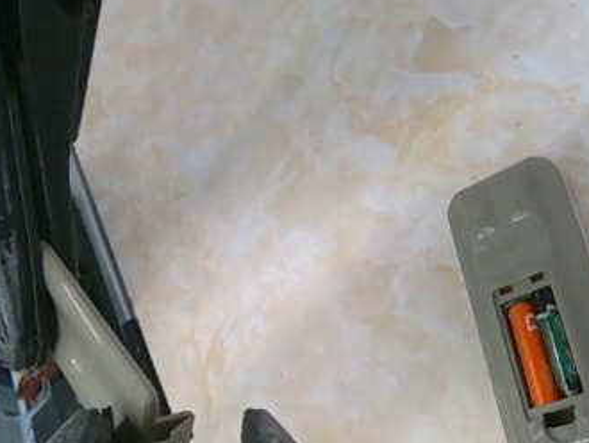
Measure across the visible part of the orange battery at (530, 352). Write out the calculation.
Actual span ≈ 4.2 cm
Endpoints: (516, 302), (546, 403)
Span in pixels = √((546 − 516)² + (403 − 302)²) = 105 px
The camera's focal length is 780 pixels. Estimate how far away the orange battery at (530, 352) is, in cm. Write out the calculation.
Depth = focal length × actual span ÷ span in pixels = 780 × 4.2 ÷ 105 = 31.2 cm
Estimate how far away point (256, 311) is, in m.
0.43
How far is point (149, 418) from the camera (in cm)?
13.7
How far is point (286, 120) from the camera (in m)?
0.46
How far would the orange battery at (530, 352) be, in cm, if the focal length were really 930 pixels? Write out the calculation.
Depth = focal length × actual span ÷ span in pixels = 930 × 4.2 ÷ 105 = 37.2 cm
